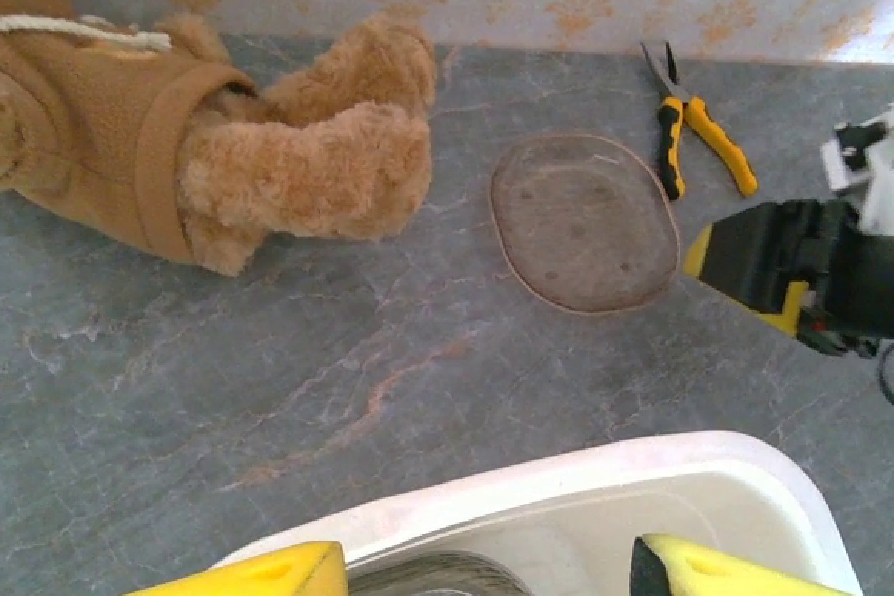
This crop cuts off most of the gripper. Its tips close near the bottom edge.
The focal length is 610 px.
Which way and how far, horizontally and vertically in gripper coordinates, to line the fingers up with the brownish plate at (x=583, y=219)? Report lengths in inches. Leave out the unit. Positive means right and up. (+2.9, -1.6)
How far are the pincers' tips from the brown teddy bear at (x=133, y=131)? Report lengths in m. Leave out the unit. 0.280
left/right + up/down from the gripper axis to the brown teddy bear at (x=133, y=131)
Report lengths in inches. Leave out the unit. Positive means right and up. (-6.5, +1.6)
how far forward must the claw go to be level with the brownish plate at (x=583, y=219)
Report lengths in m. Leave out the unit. 0.383
